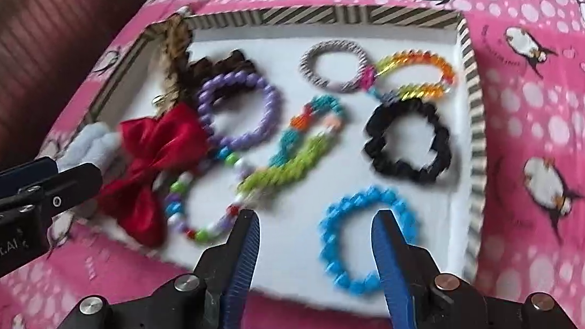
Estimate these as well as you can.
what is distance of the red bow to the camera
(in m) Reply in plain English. The red bow has a depth from the camera of 0.229 meters.
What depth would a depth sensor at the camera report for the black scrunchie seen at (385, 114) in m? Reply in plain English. The range from the camera to the black scrunchie seen at (385, 114) is 0.219 meters.
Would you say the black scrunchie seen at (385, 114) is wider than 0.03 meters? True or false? True.
